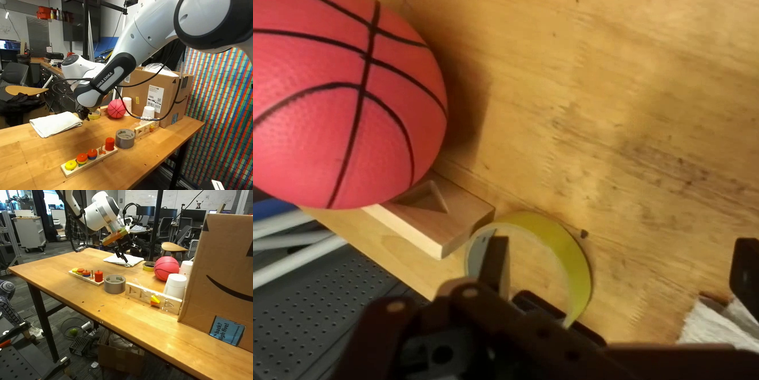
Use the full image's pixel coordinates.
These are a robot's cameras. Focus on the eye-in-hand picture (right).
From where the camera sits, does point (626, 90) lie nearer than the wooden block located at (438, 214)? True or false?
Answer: True.
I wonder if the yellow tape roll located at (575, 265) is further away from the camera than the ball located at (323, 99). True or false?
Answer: True.
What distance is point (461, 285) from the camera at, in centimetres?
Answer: 11.9 cm.
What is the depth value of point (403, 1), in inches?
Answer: 10.4 in.
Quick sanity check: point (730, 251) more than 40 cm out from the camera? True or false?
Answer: False.
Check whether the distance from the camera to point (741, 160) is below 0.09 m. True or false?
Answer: False.
